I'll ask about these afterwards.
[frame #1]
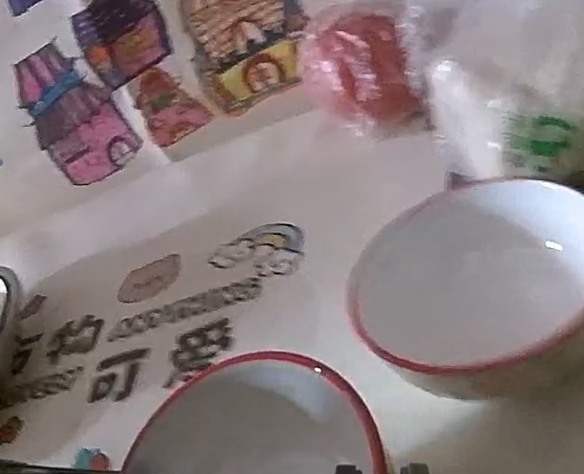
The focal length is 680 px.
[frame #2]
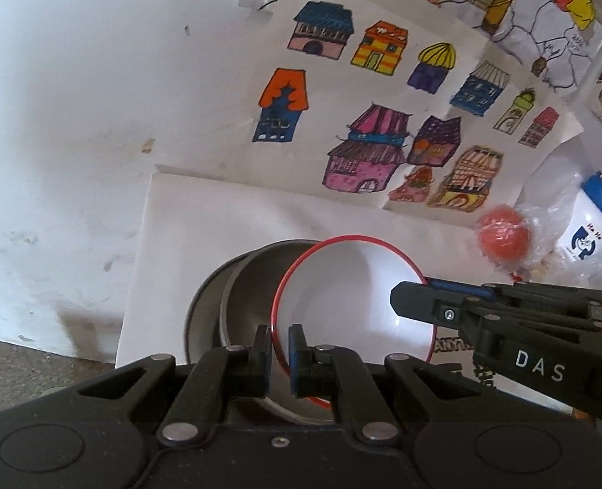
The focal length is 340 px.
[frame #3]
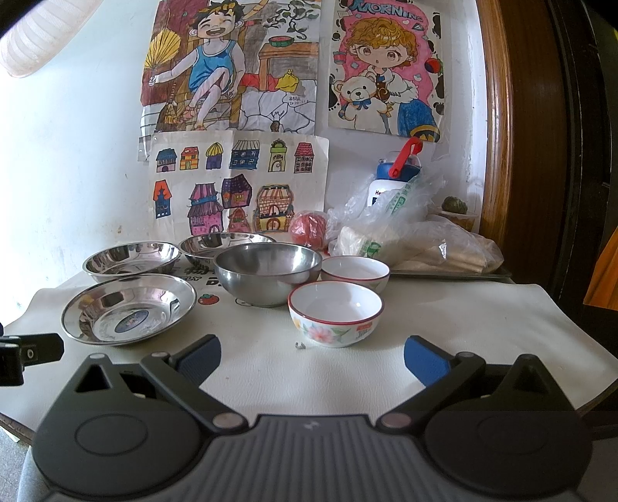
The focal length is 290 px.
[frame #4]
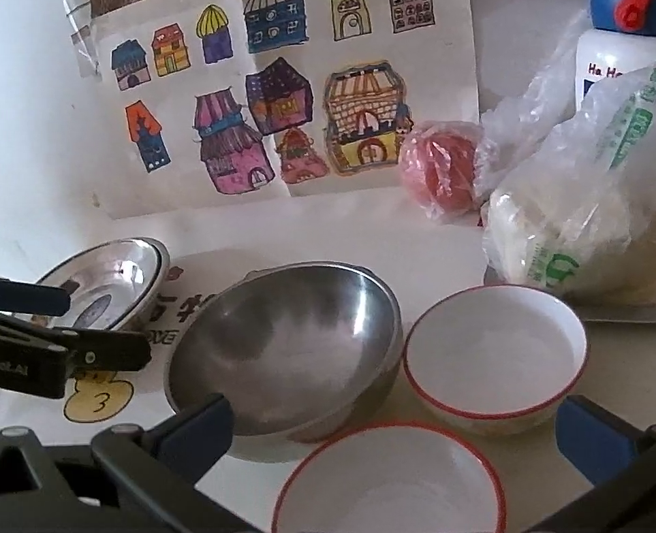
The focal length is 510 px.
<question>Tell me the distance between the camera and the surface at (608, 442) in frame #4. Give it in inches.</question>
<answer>3.4</answer>
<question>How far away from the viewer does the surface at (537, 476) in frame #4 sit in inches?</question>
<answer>7.6</answer>
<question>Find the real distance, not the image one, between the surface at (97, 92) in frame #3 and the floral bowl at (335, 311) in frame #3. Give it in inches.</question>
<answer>27.2</answer>
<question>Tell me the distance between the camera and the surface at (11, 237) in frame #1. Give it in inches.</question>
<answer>20.4</answer>
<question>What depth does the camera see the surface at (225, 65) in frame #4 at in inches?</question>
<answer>17.1</answer>
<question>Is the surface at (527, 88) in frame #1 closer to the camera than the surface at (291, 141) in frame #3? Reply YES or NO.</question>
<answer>YES</answer>
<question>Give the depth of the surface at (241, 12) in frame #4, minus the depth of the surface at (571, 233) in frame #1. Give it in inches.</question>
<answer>7.5</answer>
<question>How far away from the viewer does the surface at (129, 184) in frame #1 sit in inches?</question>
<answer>18.9</answer>
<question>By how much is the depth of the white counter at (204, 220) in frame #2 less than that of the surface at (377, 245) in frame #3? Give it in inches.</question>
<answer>3.4</answer>
